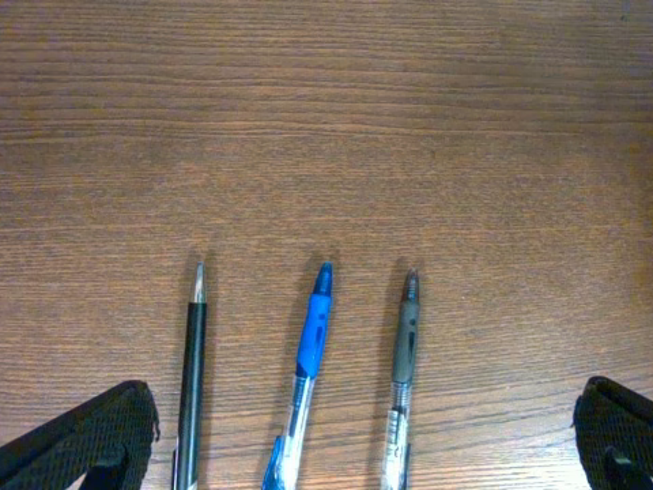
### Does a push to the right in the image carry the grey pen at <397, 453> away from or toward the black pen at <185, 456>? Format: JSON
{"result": "away from"}

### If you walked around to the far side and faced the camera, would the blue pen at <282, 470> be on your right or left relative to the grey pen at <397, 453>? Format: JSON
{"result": "right"}

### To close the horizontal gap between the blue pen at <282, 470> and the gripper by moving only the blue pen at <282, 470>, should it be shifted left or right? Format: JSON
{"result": "right"}

